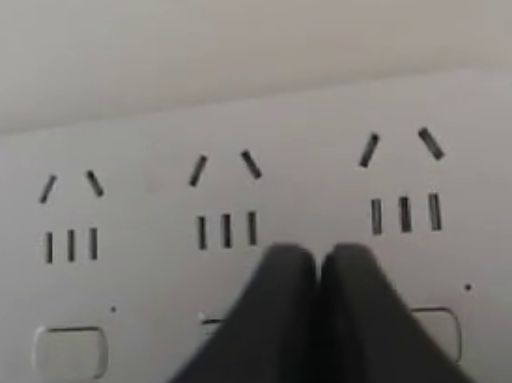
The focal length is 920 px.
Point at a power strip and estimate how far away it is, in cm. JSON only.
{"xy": [30, 275], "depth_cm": 22.5}
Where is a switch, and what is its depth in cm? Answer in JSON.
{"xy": [71, 354], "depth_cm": 21.7}
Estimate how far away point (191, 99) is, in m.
0.242
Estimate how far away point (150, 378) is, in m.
0.209
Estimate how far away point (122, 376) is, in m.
0.211
